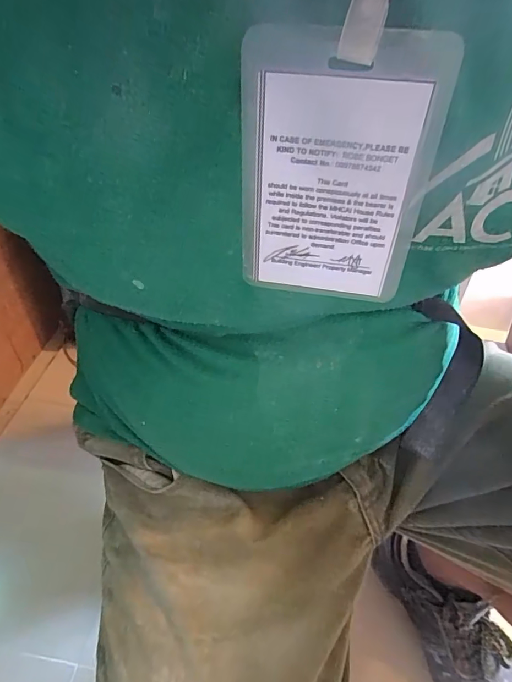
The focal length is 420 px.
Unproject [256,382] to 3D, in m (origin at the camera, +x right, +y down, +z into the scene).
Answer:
(0.000, 0.025, 0.250)

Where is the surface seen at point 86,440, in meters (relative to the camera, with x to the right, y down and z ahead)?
(-0.147, 0.087, 0.366)

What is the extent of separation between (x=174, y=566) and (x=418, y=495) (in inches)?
7.41

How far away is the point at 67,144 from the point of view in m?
0.156

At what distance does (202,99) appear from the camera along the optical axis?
0.151 meters

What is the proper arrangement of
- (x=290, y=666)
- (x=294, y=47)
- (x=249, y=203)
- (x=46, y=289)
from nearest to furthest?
(x=294, y=47)
(x=249, y=203)
(x=290, y=666)
(x=46, y=289)

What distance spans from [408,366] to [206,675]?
0.240 m

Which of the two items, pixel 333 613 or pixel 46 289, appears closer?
pixel 333 613

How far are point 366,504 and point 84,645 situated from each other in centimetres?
45.8

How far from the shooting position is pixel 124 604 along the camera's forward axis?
0.311 metres

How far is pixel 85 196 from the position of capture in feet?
0.544

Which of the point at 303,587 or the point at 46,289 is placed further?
the point at 46,289

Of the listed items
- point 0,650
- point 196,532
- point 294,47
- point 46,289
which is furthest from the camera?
point 46,289

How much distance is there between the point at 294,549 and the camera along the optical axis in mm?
306

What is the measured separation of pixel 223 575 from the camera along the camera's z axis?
0.302m

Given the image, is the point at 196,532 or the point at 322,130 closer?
the point at 322,130

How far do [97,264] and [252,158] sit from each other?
0.267ft

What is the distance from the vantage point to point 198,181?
0.168 meters

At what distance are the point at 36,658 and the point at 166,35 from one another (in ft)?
2.234

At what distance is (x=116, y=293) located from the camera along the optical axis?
0.196m

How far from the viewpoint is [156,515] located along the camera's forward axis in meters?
0.334

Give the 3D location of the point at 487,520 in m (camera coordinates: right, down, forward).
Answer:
(0.159, 0.124, 0.291)

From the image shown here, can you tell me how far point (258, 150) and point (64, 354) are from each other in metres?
0.841
